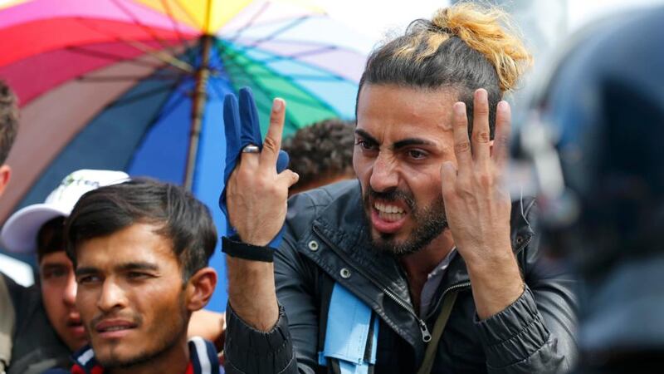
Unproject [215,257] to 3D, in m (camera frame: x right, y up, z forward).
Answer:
(-0.51, -0.31, 4.61)

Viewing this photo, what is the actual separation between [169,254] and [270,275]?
3.63ft

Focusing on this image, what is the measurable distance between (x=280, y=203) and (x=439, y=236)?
636 millimetres

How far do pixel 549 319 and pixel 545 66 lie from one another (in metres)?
1.88

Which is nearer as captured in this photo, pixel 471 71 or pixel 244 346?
pixel 244 346

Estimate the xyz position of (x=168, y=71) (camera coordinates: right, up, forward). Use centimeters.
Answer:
(-79, 55, 502)

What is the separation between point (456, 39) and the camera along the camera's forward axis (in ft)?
10.3

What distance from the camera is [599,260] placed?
0.84m

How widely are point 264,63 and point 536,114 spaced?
4187 millimetres

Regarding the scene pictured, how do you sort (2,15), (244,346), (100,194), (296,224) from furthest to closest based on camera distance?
1. (2,15)
2. (100,194)
3. (296,224)
4. (244,346)

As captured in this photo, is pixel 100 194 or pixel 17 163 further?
pixel 17 163

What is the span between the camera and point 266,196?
8.17 feet

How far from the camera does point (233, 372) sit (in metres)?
2.58

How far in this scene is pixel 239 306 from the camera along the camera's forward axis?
100.0 inches

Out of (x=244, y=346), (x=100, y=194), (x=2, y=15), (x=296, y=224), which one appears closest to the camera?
(x=244, y=346)

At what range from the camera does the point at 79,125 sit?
4902mm

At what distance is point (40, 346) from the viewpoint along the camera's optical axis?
11.5 feet

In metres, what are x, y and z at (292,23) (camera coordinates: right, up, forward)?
(-0.19, 0.77, 4.96)

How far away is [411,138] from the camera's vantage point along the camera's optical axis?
291cm

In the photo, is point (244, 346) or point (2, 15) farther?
point (2, 15)

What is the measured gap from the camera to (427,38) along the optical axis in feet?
10.3

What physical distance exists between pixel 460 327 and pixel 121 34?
2626 millimetres

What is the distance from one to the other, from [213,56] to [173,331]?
1842mm
